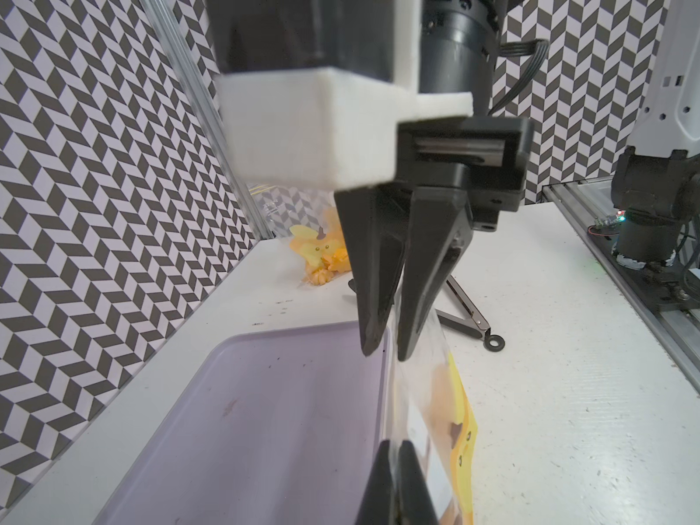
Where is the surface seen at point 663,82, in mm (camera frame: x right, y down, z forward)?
(315, -171, 271)

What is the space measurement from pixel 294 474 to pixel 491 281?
339mm

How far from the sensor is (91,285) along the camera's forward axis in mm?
482

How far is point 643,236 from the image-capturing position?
0.327 m

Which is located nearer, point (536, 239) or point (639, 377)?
point (639, 377)

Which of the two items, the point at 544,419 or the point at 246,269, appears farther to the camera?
the point at 246,269

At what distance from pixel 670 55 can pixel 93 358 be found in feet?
2.585

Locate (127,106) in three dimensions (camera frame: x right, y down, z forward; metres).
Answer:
(-0.378, -0.248, 0.562)

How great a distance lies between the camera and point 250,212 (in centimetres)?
82.1

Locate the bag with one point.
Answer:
[434,364]

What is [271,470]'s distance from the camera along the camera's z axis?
0.291m

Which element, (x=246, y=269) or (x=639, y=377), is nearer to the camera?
(x=639, y=377)

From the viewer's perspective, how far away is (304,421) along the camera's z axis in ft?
1.055

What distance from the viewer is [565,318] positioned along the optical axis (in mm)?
327

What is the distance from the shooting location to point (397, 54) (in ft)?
0.231

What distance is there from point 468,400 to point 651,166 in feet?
1.027

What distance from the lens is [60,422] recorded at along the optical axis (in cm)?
42.5

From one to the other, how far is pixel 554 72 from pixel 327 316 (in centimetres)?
58.6
